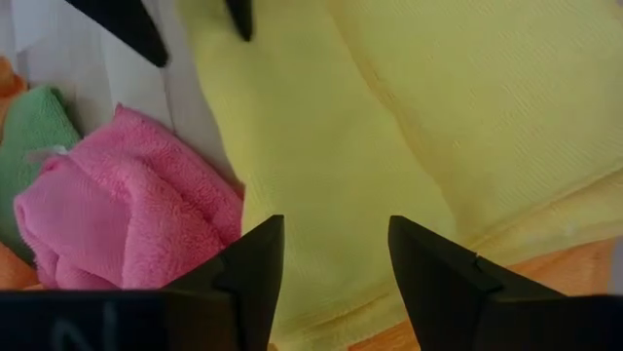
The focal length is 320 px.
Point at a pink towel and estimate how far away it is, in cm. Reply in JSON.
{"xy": [152, 229], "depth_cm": 14.7}
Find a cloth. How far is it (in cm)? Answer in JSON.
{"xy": [426, 110], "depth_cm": 16.6}
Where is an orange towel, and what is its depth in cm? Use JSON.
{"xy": [571, 269], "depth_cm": 13.6}
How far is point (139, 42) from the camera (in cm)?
15.6
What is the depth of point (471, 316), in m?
0.062
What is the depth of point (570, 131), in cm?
14.6
